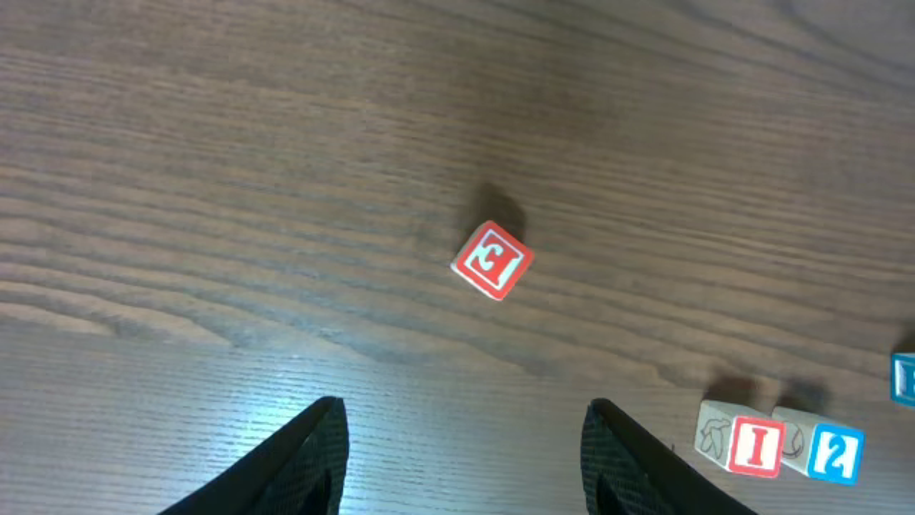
I need the width of the red-framed cube at x=491, y=263. Answer in cm. Answer in a sentence. -> For the red-framed cube at x=491, y=263, the width is 3.1 centimeters.
Estimate the camera's range to the red-framed cube at x=491, y=263. Answer in cm. Answer in a sentence. -> The estimated depth of the red-framed cube at x=491, y=263 from the camera is 23.1 centimeters.
